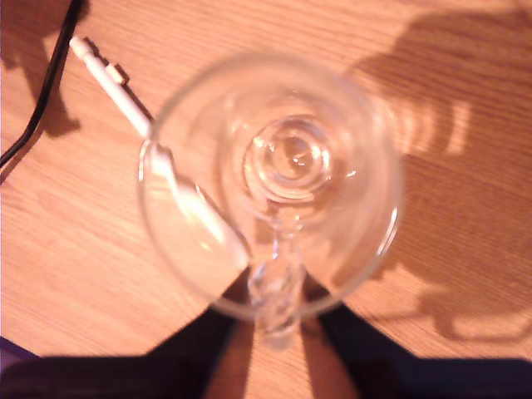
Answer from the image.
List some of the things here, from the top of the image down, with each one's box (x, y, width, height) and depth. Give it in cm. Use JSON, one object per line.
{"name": "black cable", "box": [0, 0, 83, 168], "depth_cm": 20.1}
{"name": "white pen", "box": [69, 37, 180, 232], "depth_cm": 20.8}

